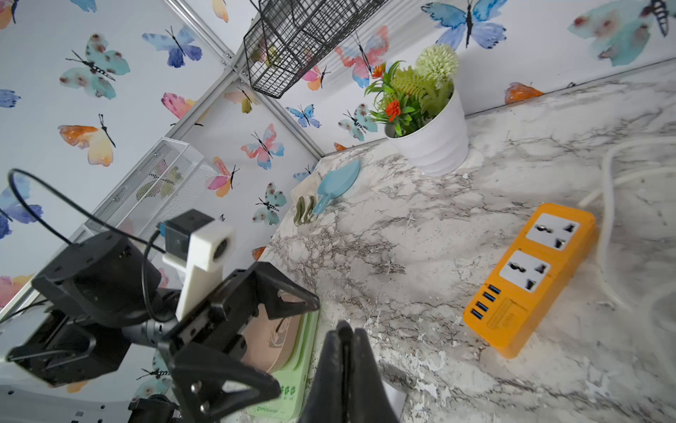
> Measure the orange power strip for me, longest side.
A: 22.1 centimeters
B: 31.0 centimeters
C: 15.7 centimeters
D: 11.1 centimeters
C
